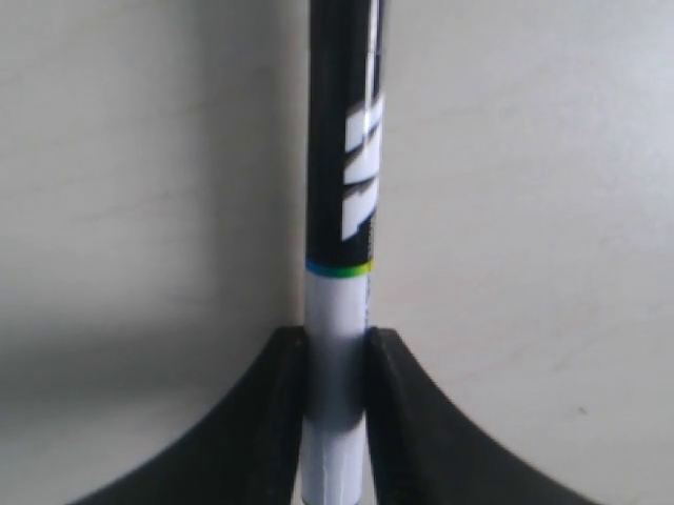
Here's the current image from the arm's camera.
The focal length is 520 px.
Prompt: Tell me the distance from the viewpoint to point (323, 409). Use cm. Roughly is fine.
Response: Depth: 11 centimeters.

Prompt: Point (387, 323) is how far from the camera? Use cm. Roughly is fine.
Response: Maybe 13 centimeters.

Prompt: Is a pale worktop visible? True or false?
Response: True.

